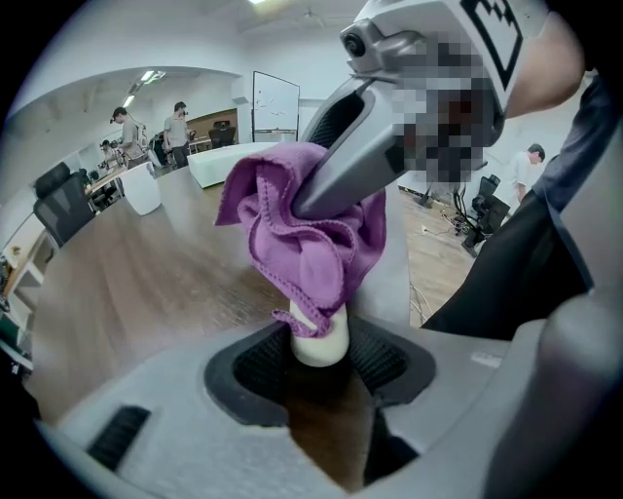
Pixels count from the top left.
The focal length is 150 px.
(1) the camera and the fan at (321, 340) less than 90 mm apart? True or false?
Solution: True.
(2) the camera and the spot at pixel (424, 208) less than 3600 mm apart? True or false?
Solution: True.
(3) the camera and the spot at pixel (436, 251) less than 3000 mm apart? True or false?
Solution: True.
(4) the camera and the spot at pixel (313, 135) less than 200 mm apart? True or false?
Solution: True.
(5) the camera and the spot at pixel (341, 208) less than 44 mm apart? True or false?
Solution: False.
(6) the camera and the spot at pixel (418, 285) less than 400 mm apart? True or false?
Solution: False.
